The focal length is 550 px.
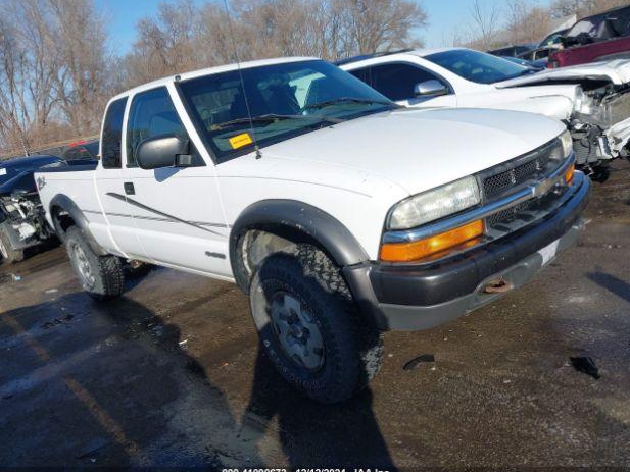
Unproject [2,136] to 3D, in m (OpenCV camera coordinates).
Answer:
(-20.60, -6.60, 35.85)

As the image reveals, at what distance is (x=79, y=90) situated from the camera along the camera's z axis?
3866 centimetres

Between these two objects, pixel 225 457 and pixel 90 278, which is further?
pixel 90 278

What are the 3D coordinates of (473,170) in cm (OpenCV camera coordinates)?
(77, -32, 268)

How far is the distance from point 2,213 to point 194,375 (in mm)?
6512

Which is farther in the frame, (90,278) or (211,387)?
(90,278)

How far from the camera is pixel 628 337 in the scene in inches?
129

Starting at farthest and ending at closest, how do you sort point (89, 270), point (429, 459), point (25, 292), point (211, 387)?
point (25, 292)
point (89, 270)
point (211, 387)
point (429, 459)

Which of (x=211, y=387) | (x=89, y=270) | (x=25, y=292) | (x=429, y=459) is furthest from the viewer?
(x=25, y=292)

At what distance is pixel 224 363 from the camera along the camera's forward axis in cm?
391

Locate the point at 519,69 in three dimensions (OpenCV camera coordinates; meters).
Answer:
(2.70, -2.20, 7.24)

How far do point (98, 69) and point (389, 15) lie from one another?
20774 millimetres

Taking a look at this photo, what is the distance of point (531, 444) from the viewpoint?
2.56 m

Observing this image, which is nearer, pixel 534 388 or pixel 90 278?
pixel 534 388

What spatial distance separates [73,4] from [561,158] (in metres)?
39.7

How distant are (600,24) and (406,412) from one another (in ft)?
33.1

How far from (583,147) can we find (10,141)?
37622 millimetres

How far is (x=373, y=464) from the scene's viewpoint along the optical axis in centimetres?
262

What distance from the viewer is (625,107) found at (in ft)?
20.2

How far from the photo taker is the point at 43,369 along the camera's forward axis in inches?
171

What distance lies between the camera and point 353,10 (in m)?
34.4

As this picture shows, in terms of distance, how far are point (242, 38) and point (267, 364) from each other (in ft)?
22.6

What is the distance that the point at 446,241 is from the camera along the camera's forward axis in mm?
2615
